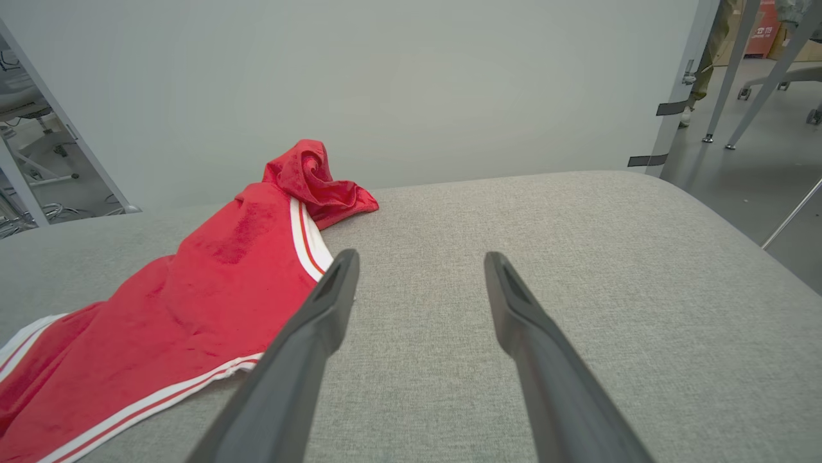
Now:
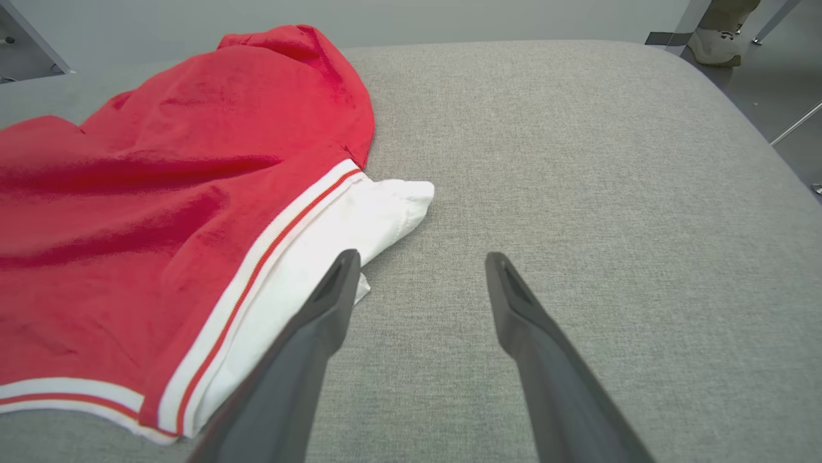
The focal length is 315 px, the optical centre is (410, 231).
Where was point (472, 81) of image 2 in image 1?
[484, 215]
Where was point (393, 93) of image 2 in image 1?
[419, 228]
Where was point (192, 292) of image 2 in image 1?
hidden
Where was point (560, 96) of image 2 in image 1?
[562, 223]
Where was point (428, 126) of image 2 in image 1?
[451, 256]
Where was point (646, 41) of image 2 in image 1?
[628, 164]
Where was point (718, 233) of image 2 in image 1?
[733, 343]
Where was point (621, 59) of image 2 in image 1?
[609, 187]
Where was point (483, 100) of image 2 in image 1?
[495, 231]
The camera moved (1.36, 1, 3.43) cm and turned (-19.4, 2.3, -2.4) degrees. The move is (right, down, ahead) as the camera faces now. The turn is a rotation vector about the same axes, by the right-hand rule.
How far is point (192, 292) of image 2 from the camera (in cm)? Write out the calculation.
In image 1: hidden, so can't triangulate
Estimated depth ~ 16.0 cm
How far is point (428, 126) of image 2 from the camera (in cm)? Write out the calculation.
In image 1: (451, 256)
Lens distortion: small
With the camera's turn undone = (451, 256) rotated by (19.4, -2.3, 2.4) degrees = (440, 149)
Shift in y = 149 - 126 = 23 px
Pixels from centre = 149 - 231 = -82 px
Depth = (focal length * move down - pixels from centre * move ahead) / shift = (315 * 1 - (-82) * 3.43) / 23 = (315 - (-281.26)) / 23 = 596.26 / 23 = 25.9 cm
